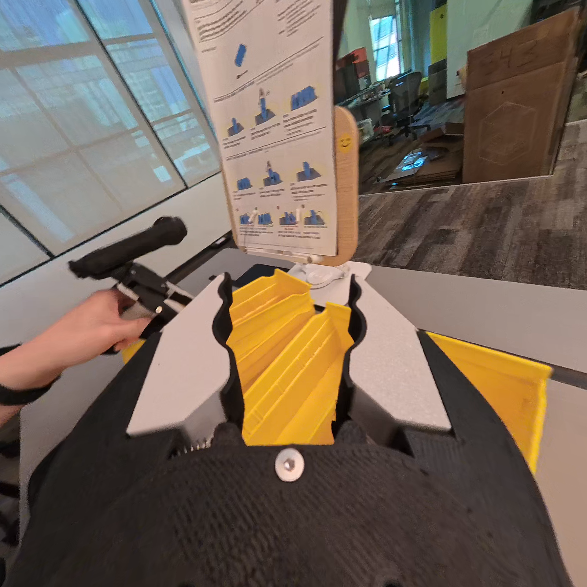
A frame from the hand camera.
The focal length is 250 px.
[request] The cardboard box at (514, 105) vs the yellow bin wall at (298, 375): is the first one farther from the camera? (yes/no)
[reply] Yes.
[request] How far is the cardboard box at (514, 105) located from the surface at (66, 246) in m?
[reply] 3.93 m.
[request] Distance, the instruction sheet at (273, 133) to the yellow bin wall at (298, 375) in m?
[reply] 0.40 m.
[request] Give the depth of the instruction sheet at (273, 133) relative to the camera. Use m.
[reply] 0.42 m.
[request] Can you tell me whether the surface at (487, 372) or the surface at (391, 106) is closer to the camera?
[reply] The surface at (487, 372).
